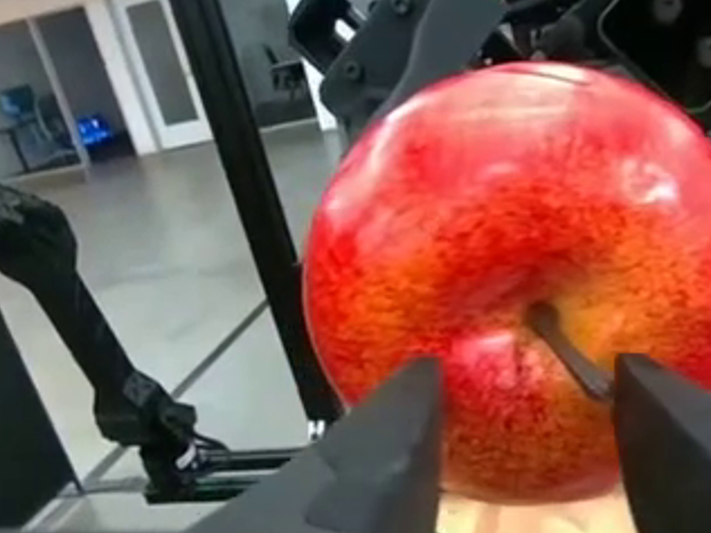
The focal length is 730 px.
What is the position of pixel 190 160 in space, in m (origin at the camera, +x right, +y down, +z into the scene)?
(-1.252, -0.822, 5.846)

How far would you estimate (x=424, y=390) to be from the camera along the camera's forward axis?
0.091 meters

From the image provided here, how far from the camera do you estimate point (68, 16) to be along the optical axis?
214.59 inches

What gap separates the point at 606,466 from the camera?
0.350 feet

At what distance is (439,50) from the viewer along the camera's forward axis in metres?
0.182

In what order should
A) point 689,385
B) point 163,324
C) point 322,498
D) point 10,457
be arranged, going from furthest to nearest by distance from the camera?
point 163,324, point 10,457, point 689,385, point 322,498

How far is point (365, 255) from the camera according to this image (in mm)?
110

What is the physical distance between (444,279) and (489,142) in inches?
0.83

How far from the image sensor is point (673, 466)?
7.8 centimetres

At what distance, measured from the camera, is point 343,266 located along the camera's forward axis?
0.113m

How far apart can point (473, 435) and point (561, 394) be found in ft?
0.048

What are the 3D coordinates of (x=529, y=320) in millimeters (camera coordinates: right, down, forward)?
(26, 8, 106)

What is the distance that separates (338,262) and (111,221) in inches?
220.71

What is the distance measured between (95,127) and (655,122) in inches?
235.85

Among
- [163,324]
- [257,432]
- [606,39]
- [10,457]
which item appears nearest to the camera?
[606,39]

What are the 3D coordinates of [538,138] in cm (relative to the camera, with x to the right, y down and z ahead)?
(2.7, -1.9, 10.3)

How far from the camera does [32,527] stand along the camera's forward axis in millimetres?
2489

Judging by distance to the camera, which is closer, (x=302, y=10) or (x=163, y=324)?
(x=302, y=10)

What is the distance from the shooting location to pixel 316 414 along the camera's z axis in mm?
825

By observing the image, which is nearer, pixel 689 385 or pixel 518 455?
pixel 689 385

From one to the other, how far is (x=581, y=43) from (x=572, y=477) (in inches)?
5.73

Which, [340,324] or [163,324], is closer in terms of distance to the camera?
[340,324]
